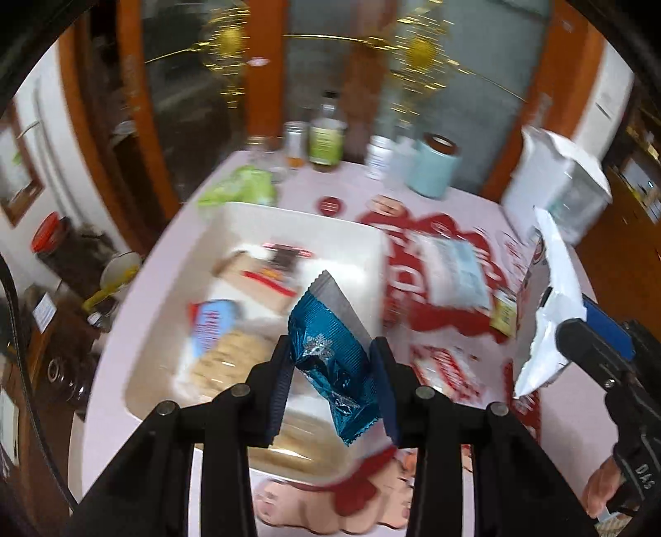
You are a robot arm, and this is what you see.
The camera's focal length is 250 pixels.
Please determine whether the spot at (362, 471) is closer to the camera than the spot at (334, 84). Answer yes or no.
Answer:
Yes
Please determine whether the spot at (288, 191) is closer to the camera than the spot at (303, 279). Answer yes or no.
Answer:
No
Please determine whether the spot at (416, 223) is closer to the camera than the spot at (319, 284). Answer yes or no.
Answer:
No
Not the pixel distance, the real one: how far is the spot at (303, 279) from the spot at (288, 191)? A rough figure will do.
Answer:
That's roughly 230 millimetres.
